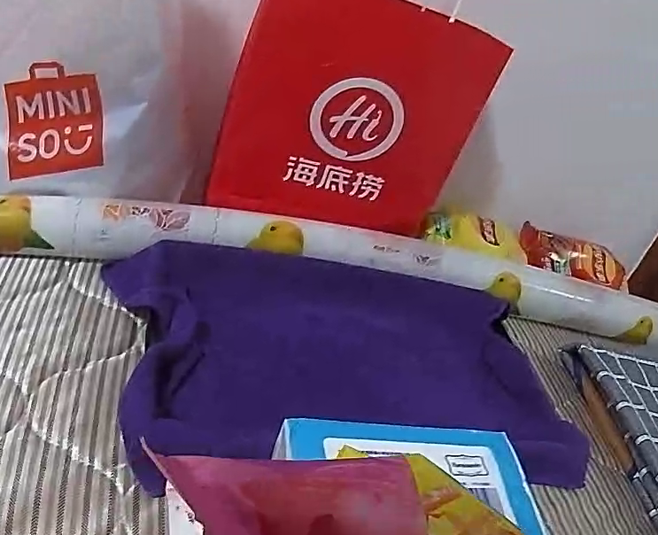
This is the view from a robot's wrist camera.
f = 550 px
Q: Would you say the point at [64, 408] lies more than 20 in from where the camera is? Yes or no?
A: No.
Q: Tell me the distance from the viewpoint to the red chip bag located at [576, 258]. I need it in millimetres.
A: 704 mm.
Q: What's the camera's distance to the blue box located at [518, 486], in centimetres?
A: 31.0 cm.
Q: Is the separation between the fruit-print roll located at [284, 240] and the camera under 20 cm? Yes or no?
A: No.
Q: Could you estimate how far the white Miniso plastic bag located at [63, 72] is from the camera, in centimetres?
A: 38.9 cm.
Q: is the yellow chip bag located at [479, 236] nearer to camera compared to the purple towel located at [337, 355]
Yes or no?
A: No.
